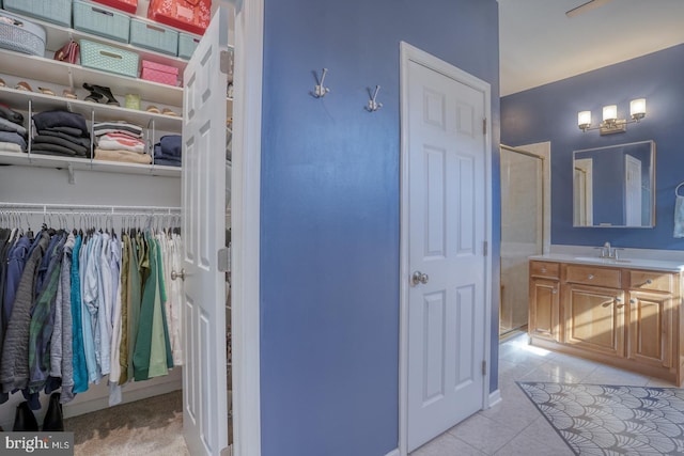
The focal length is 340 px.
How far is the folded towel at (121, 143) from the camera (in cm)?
202.1
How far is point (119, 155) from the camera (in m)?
2.027
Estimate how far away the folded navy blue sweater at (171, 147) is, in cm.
221.9
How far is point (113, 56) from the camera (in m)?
1.940
